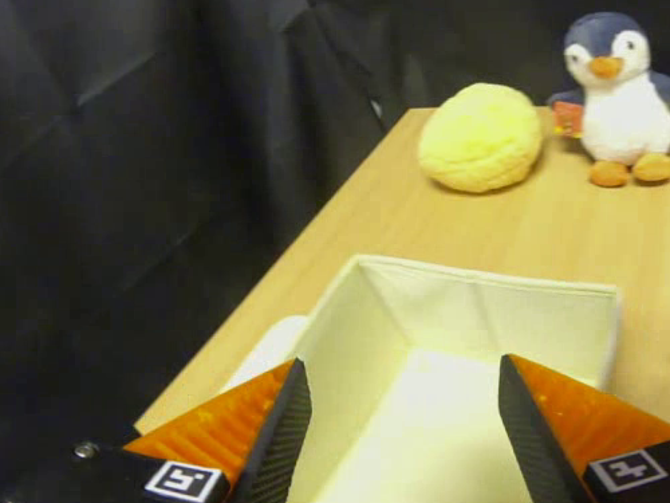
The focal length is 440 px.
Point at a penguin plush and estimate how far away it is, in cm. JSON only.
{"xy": [627, 97], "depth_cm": 45.1}
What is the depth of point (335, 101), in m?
1.012
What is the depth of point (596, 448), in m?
0.078
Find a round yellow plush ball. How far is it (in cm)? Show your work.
Position in the image: (479, 146)
Edges: (429, 120), (536, 156)
Size in pixels = sqrt((536 - 429)^2 + (156 - 120)^2) = 113 px
Real size: about 14.4 cm
Depth = focal length * real size / size in pixels = 440 * 14.4 / 113 = 56.1 cm
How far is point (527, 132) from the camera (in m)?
0.520
